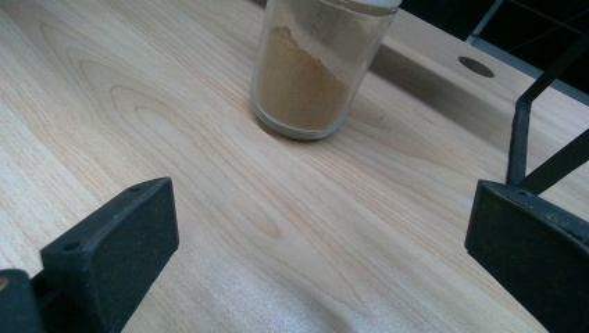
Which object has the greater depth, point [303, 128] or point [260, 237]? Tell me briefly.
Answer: Point [303, 128] is further away.
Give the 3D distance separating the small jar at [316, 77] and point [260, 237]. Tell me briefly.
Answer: roughly 2.5 in
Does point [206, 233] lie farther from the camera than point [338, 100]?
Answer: no
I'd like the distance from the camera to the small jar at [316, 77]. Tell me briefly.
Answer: Estimated at 4.5 in.
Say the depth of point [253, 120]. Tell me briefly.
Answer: Around 5.5 in.
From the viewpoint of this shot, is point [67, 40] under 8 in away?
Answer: yes
